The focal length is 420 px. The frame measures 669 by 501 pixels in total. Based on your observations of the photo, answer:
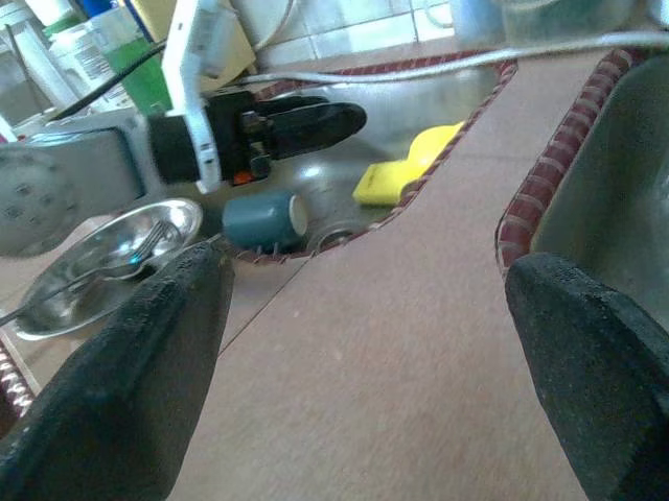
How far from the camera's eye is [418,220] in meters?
0.26

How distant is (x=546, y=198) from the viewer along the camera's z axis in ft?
0.80

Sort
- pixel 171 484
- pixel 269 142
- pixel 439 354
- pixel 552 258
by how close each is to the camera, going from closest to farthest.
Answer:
pixel 171 484 < pixel 552 258 < pixel 439 354 < pixel 269 142

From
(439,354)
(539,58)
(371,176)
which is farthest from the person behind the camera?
(371,176)

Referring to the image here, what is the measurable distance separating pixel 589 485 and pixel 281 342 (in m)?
0.17

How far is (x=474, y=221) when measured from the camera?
9.43 inches

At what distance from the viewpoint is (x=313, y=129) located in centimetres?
28.2

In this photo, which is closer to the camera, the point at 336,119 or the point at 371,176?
the point at 336,119

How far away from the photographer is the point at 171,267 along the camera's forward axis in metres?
0.08

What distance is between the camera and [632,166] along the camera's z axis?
341 millimetres

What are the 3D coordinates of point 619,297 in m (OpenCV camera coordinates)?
(0.048, 0.009, 0.070)

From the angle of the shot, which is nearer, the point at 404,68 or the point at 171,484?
the point at 171,484

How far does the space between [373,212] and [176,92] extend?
0.36 m

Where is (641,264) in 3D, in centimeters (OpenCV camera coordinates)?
(24.0, 1.7, 32.9)

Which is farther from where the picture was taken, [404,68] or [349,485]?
[404,68]

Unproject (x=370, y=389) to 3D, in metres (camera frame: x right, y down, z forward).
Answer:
(0.015, 0.063, 0.179)

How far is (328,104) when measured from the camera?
288 millimetres

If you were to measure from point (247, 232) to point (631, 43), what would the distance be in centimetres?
44.2

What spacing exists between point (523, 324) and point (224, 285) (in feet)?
0.22

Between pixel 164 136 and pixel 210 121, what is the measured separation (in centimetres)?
2.9

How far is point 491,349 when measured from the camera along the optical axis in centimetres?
17.3

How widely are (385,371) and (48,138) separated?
220 mm

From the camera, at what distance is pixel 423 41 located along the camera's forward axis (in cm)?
55.2
